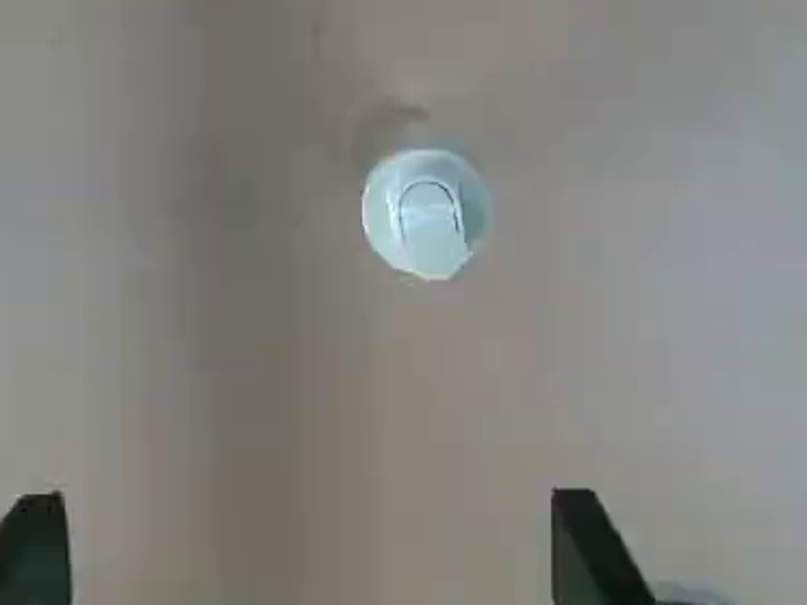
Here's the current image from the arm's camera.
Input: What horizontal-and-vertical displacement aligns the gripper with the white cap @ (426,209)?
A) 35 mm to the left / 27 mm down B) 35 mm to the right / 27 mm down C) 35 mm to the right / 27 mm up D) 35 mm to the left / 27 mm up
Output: C
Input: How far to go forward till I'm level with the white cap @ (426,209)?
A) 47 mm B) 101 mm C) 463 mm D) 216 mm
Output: D
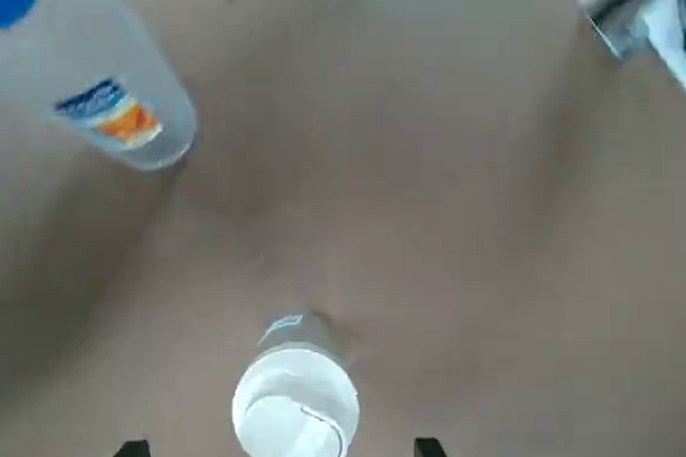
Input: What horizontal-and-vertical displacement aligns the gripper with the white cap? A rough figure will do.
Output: 2 mm to the right / 4 mm up
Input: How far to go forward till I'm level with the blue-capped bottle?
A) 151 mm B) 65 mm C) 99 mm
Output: C
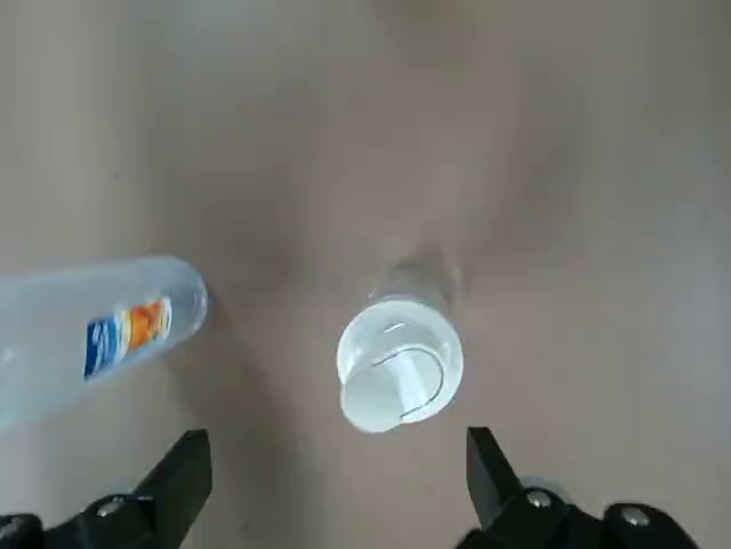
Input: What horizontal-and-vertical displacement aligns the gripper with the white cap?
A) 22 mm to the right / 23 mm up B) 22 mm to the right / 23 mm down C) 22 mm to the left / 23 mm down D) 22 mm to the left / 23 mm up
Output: A
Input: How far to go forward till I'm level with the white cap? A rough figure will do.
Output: 23 mm
